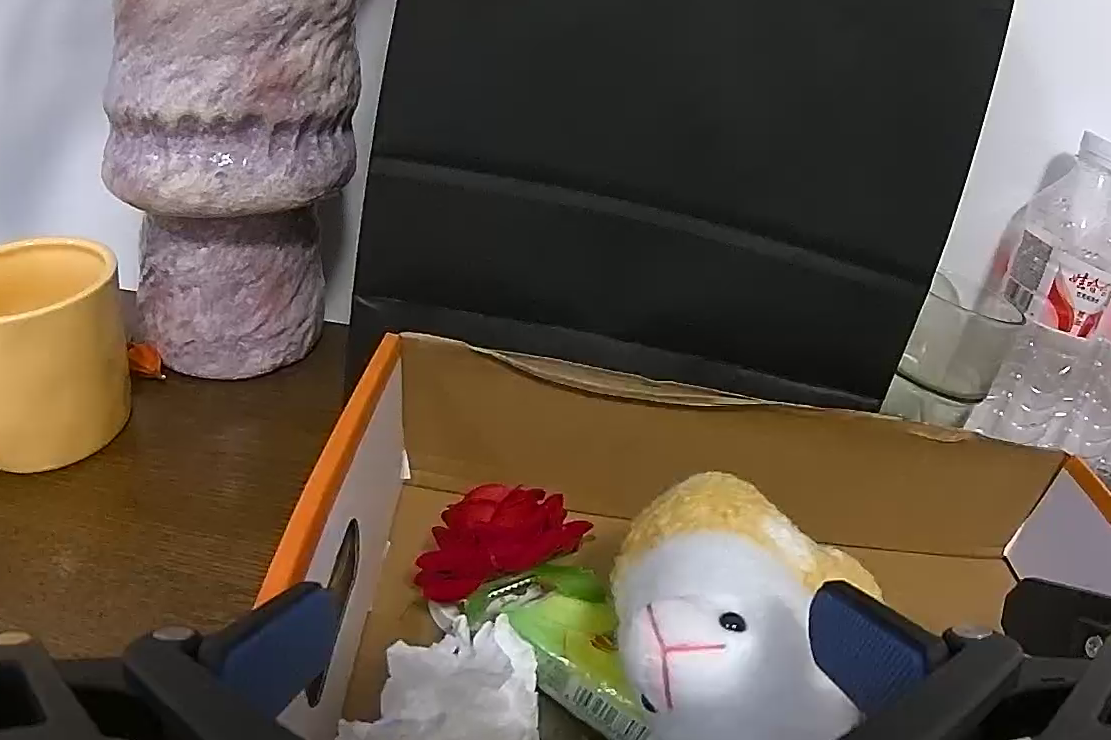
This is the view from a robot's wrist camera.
1. Sharing only one half of the picture, left or right, which half would mostly show the yellow mug?
left
2. If the camera were centred on the yellow mug and should pan to centre the white tissue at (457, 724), which pan direction would be an error, right or left?
left
3. If you cropped rows off the bottom of the photo one at a time, which of the yellow mug or the white tissue would disappear first?
the white tissue
